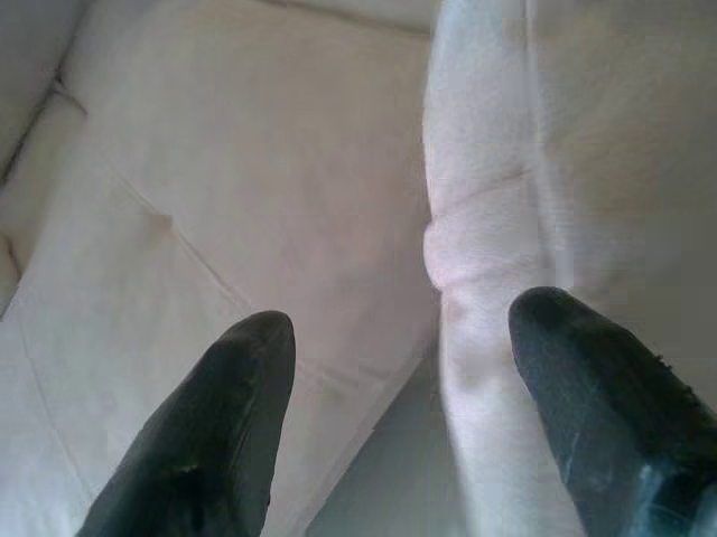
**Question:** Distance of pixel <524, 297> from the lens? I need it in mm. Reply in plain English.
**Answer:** Estimated at 100 millimeters.

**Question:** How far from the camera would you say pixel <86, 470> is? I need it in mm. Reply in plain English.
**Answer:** Looks like 469 millimeters.

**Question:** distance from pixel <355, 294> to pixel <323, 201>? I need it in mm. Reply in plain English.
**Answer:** Best guess: 79 millimeters.

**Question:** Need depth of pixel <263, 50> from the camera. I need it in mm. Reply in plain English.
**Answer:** Depth: 458 millimeters.

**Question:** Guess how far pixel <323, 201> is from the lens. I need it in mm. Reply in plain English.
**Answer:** 361 millimeters from the camera.

